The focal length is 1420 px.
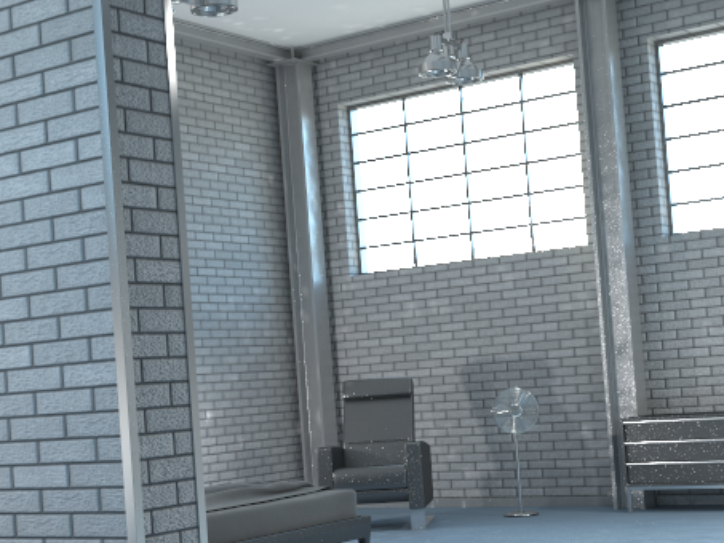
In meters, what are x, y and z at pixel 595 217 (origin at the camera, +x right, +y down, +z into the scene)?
(1.73, -0.39, 10.74)

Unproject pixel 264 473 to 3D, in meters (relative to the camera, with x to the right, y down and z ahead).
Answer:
(-0.82, 1.69, 11.78)

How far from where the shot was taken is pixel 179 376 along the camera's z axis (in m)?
4.12

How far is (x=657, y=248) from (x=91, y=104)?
740cm

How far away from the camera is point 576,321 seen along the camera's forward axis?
1112 cm

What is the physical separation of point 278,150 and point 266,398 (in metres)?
2.20

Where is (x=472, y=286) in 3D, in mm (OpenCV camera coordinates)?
(893, 128, 11629)

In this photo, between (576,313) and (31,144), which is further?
(576,313)

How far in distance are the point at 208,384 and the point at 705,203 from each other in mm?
4066

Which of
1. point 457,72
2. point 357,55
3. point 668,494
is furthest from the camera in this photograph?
point 357,55

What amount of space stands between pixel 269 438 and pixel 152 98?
26.1 ft

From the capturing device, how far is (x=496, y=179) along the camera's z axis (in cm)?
1176

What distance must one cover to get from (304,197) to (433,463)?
8.28 ft

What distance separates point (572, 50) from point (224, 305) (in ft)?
11.2

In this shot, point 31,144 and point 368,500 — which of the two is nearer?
point 31,144

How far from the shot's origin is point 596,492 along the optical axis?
36.0 ft

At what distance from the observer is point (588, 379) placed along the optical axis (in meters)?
11.1

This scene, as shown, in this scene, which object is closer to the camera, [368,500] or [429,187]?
[368,500]

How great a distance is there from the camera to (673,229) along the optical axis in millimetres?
10895

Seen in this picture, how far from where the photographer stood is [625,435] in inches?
406

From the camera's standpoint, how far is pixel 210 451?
11.2m

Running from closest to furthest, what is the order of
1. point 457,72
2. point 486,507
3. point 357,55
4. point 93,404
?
1. point 93,404
2. point 457,72
3. point 486,507
4. point 357,55

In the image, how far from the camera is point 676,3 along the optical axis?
10.8 meters
